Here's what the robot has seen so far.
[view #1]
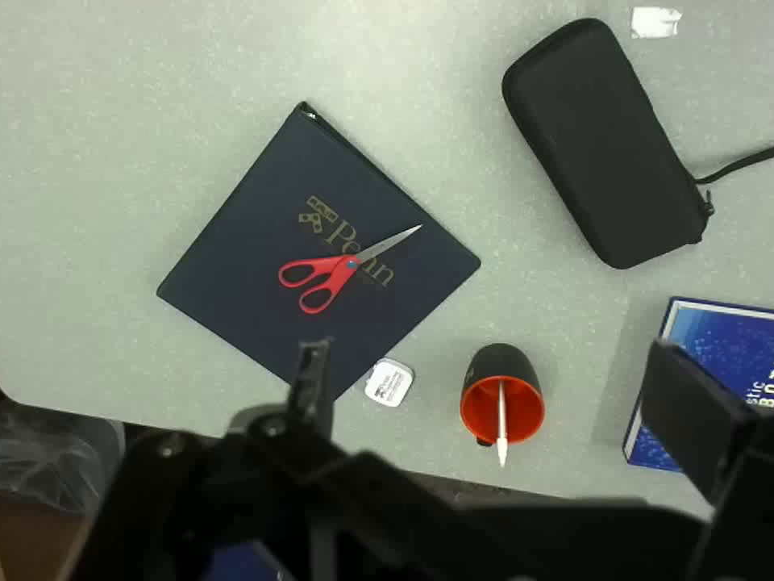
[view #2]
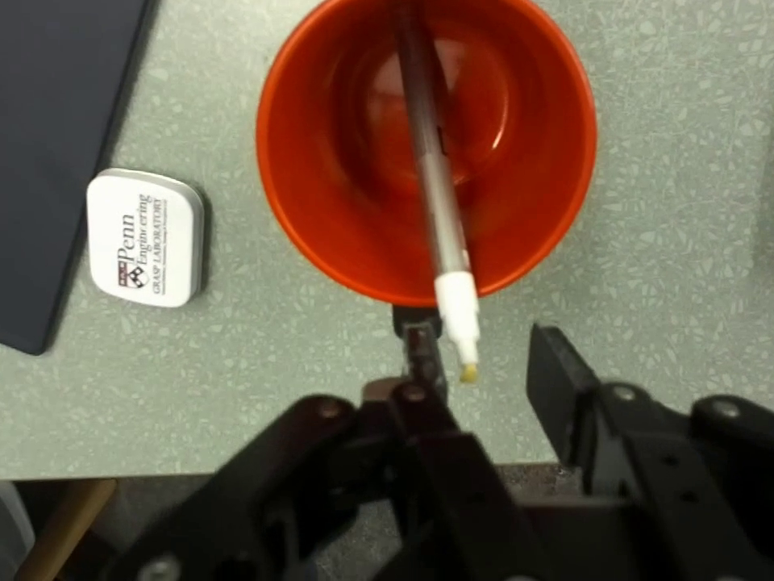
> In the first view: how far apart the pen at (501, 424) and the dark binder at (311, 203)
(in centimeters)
32.1 cm.
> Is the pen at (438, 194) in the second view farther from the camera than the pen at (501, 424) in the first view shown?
No.
